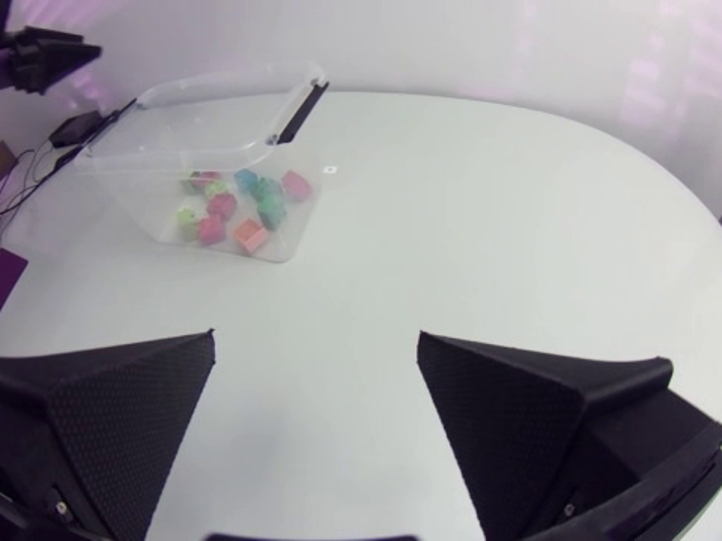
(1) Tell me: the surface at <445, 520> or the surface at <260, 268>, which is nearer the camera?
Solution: surface at <445, 520>
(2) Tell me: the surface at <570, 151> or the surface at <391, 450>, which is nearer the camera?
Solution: surface at <391, 450>
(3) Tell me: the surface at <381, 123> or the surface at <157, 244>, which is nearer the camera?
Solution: surface at <157, 244>
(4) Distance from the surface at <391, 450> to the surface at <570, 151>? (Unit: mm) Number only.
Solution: 523
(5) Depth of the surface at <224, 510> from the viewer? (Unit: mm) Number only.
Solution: 236
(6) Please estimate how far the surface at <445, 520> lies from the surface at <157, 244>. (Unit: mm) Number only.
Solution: 496
